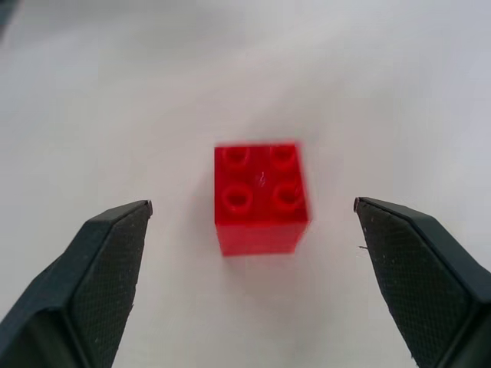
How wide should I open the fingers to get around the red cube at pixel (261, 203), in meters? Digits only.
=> 0.033
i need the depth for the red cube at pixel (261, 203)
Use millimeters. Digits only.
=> 109
